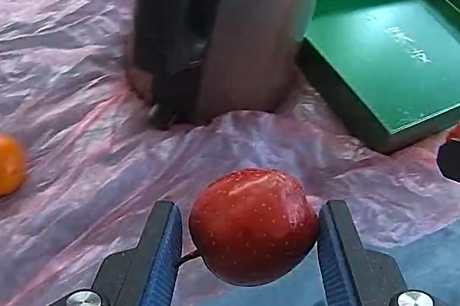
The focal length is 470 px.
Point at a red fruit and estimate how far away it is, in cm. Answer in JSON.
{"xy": [253, 224], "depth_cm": 10.7}
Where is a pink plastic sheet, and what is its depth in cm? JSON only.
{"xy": [8, 12], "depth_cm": 37.4}
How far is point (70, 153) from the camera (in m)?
0.304
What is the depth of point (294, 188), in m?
0.117
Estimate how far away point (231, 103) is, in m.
0.348
